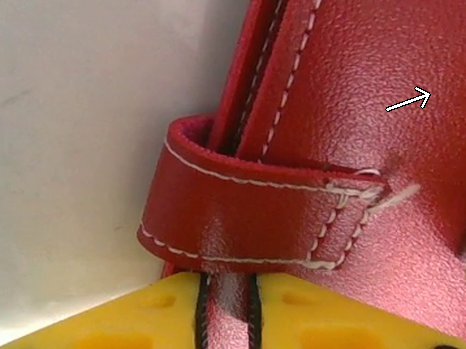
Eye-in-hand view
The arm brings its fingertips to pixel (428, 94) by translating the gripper 3.0 centimeters to the right, 4.0 centimeters up and 0.1 centimeters forward.
